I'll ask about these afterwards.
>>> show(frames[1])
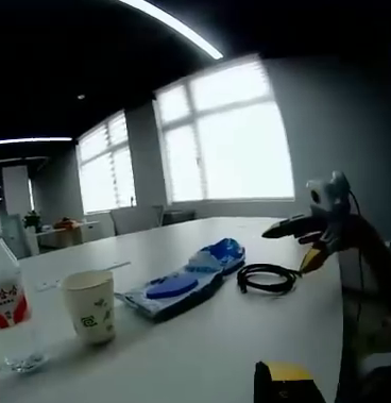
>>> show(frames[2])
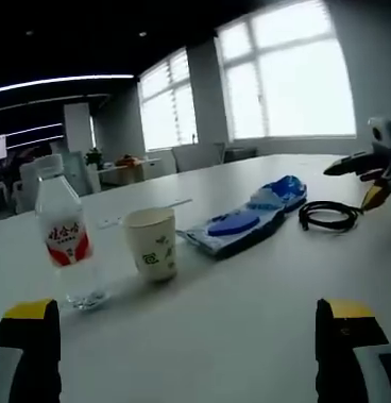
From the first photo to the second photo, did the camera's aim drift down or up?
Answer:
down
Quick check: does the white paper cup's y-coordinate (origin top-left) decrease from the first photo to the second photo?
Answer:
yes
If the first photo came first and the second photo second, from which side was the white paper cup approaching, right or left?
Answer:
left
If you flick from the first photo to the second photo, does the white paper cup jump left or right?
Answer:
right
